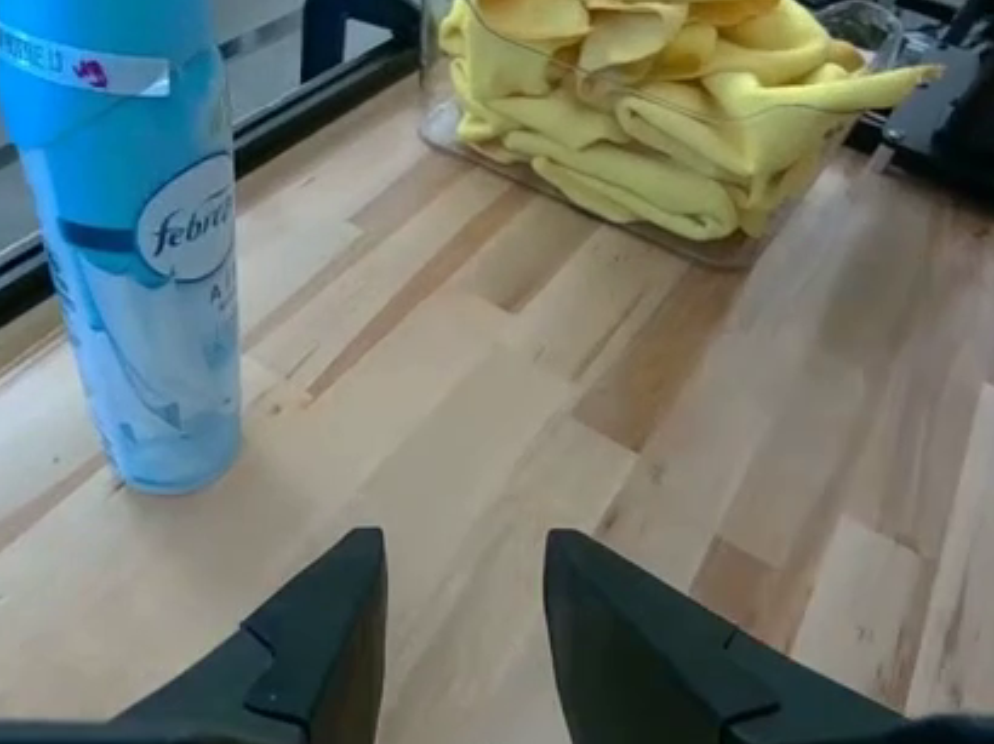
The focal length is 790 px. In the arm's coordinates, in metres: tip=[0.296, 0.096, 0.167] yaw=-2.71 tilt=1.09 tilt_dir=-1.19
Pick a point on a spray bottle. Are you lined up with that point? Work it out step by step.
Spray bottle: pixel (139, 233)
Where the gripper would land if it went straight down: below the picture
Error right in the picture: about -0.081 m
Error up in the picture: about 0.128 m
Picture right, in the arm's axes = (cos(yaw), sin(yaw)) = (cos(-2.71), sin(-2.71)) = (-0.908, -0.418)
Picture up, in the arm's axes = (-sin(yaw), cos(yaw)) = (0.418, -0.908)
Move = error right * picture right + error up * picture up = -0.081 * (-0.908, -0.418) + 0.128 * (0.418, -0.908) = (0.127, -0.082) m
Goal = tip + move = (0.296, 0.096) + (0.127, -0.082) = (0.423, 0.014) m
Length of the move = sqrt(0.127^2 + (-0.082)^2) = 0.151 m
Lined up (within 0.02 m)? 0.151 >= 0.02, so no
